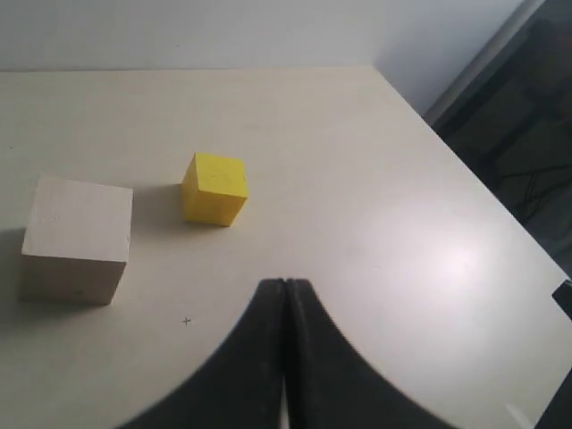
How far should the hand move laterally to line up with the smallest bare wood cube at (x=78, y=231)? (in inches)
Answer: 6.9 inches to the left, approximately.
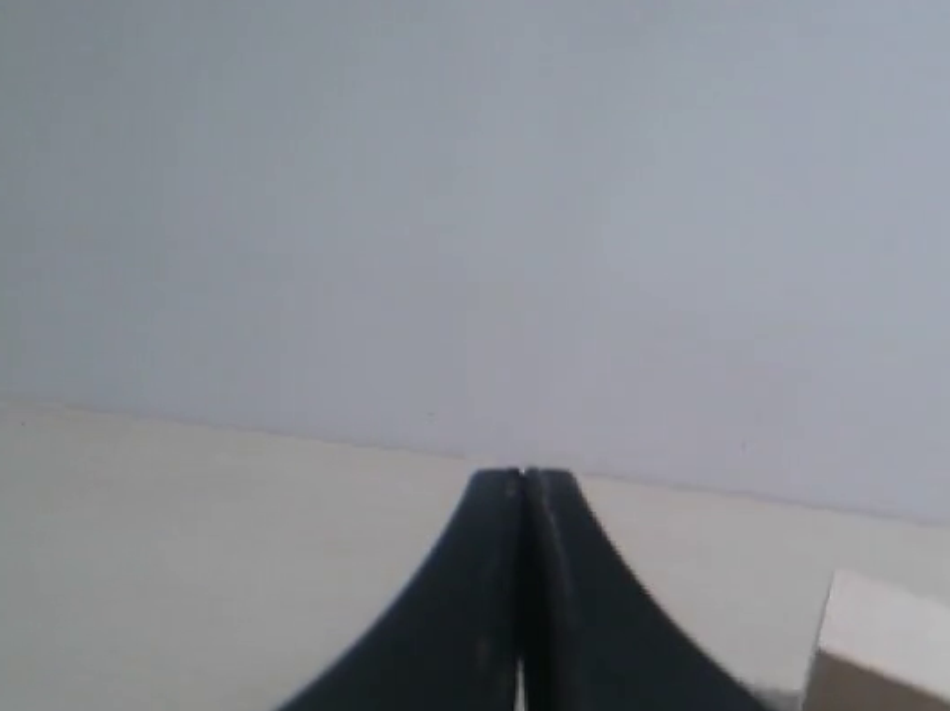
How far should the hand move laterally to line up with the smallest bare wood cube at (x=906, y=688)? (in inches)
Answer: 6.7 inches to the right, approximately.
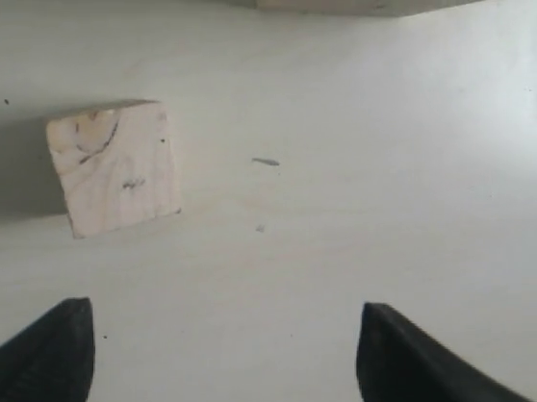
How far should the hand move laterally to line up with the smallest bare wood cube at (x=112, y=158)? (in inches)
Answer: 1.6 inches to the left, approximately.
